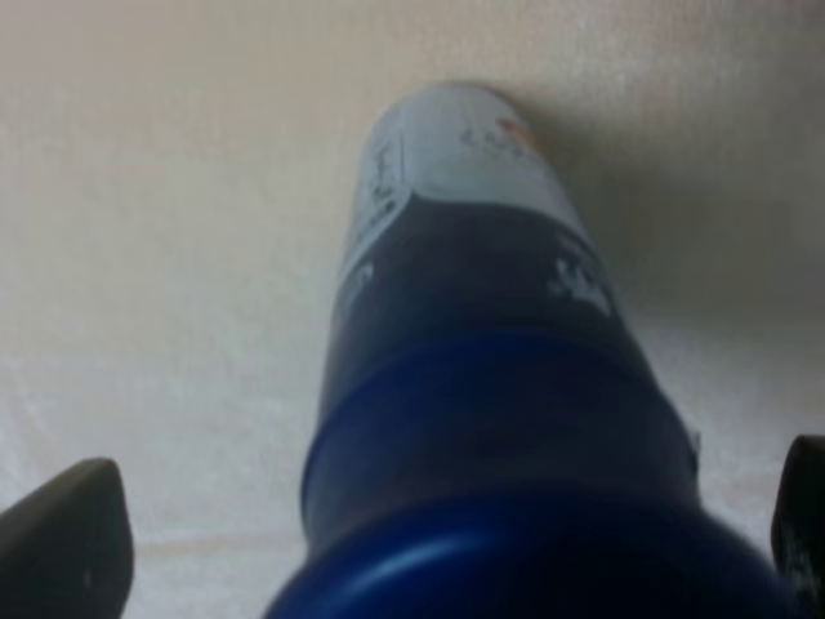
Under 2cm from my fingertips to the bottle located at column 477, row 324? No.
